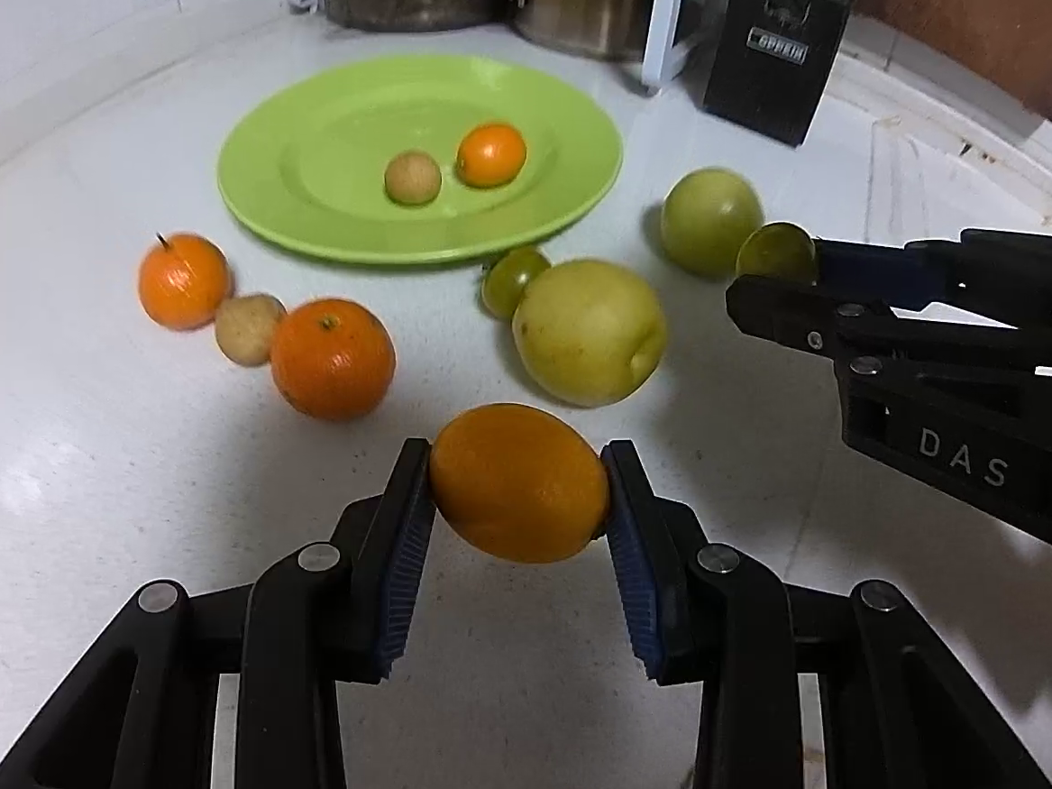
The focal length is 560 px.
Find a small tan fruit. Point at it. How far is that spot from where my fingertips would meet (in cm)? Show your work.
Where the fingertips would meet: at (516, 457), depth: about 13.1 cm
Small tan fruit: at (411, 178), depth: about 24.8 cm
Forward = object depth - fingertip depth = 24.8 - 13.1 = 11.7 cm
Right of the fingertips: about -4.9 cm
Down from the fingertips: about -9.6 cm
Total distance = sqrt(forward^2 + right^2 + down^2) = sqrt(11.7^2 + (-4.9)^2 + (-9.6)^2) = 15.9 cm
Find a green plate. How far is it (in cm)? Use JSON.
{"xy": [308, 206], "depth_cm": 25.0}
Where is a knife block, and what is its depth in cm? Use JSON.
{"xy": [784, 0], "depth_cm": 29.8}
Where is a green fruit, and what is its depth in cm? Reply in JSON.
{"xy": [774, 252], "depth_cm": 15.9}
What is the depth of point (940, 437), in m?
0.075
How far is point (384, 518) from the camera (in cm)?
8.6
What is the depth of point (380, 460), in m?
0.175
